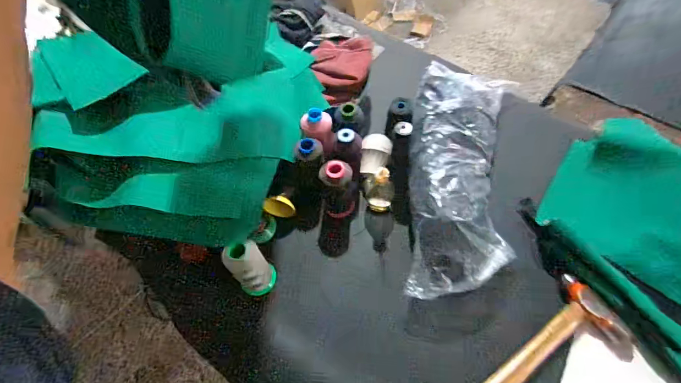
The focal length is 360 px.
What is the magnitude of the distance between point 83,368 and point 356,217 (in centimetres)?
45.9

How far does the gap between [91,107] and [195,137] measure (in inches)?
6.33

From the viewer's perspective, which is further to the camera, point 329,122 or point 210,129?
point 329,122

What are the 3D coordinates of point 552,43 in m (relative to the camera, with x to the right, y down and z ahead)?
(1.289, -0.901, 2.202)

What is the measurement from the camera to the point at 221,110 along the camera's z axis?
1.993 ft

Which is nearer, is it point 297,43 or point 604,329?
point 604,329

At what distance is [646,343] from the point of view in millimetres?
535

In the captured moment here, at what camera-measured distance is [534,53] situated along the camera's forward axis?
2059 mm

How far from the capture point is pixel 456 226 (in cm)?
54.9

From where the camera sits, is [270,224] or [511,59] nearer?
[270,224]

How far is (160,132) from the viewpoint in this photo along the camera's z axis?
600 mm

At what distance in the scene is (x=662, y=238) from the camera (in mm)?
610

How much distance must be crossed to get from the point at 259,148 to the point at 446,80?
1.346 feet

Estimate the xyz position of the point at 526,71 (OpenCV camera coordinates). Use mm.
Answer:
(1045, -675, 2033)

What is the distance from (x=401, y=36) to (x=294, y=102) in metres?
1.926

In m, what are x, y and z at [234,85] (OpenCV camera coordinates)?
(-0.182, -0.181, 0.619)

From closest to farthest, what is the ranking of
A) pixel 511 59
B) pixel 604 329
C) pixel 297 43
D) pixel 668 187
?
pixel 604 329, pixel 668 187, pixel 297 43, pixel 511 59

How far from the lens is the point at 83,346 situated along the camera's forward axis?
0.469 meters

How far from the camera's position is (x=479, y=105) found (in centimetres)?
70.3

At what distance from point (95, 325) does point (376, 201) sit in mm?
467

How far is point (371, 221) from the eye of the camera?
68.5cm

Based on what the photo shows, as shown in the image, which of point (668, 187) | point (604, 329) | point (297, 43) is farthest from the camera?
point (297, 43)

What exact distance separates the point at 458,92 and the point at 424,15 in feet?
6.187
